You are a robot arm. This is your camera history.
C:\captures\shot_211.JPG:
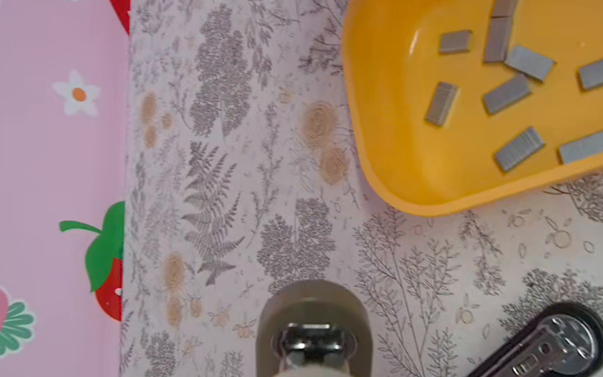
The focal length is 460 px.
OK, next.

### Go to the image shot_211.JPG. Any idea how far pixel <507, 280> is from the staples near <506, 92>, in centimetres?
10.8

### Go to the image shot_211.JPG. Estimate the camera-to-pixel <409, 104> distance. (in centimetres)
33.0

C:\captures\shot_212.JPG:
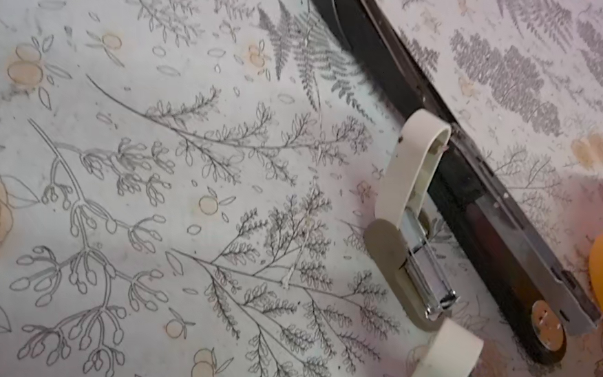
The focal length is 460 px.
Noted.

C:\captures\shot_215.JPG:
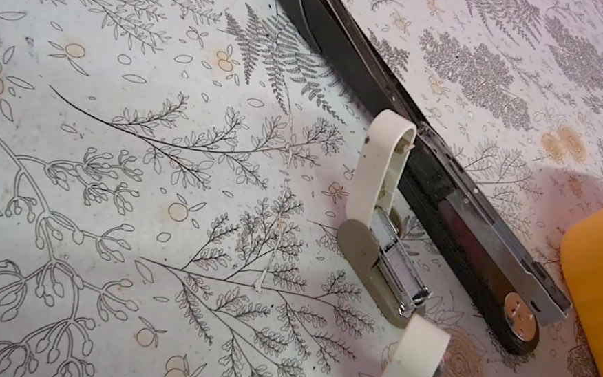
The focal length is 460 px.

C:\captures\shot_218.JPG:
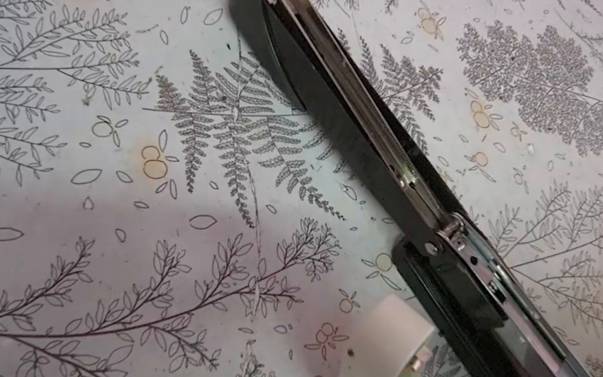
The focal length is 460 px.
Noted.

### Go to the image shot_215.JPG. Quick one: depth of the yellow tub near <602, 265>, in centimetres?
31.5

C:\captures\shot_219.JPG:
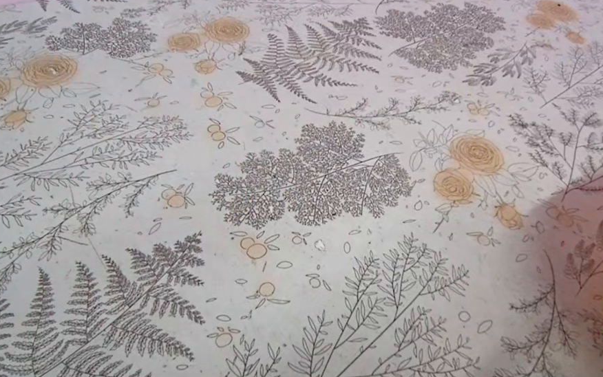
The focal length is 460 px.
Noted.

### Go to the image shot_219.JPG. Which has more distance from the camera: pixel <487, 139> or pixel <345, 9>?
pixel <345, 9>

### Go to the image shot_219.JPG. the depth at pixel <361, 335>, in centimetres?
23.7

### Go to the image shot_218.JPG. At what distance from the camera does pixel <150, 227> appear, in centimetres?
17.8

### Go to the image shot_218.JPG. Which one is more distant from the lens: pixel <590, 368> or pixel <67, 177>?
pixel <590, 368>

